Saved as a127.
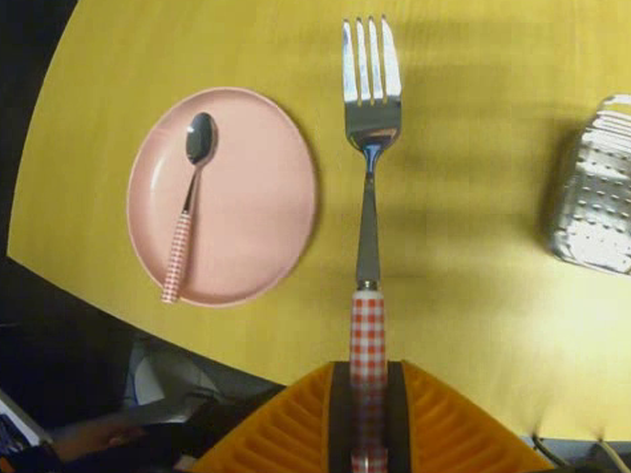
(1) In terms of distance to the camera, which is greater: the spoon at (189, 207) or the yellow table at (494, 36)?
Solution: the spoon
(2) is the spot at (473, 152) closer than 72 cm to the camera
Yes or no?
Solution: yes
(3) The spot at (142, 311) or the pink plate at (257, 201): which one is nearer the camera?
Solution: the pink plate at (257, 201)
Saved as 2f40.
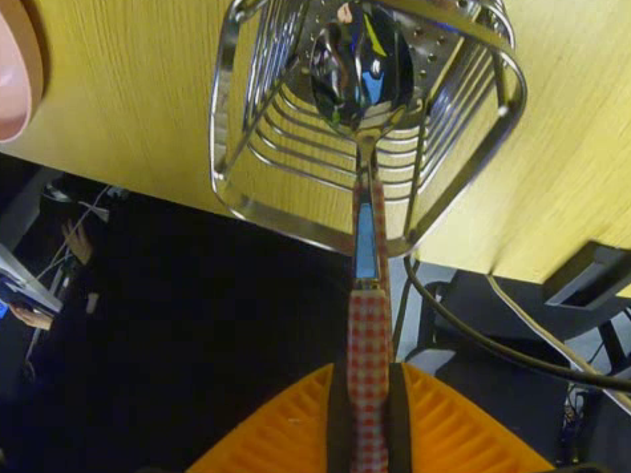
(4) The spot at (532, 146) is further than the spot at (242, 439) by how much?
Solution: roughly 11.5 cm
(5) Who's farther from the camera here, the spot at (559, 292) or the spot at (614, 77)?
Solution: the spot at (559, 292)
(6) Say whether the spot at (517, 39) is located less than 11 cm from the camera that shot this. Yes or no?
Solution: no
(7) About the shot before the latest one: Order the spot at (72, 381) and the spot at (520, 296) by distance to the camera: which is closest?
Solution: the spot at (520, 296)
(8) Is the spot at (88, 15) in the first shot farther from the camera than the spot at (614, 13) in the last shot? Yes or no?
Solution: yes
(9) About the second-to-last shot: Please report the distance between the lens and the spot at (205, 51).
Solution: roughly 42.1 cm
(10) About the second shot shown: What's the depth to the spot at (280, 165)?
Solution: roughly 27.4 cm
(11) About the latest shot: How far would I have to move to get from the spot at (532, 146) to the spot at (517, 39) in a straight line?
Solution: roughly 7.6 cm
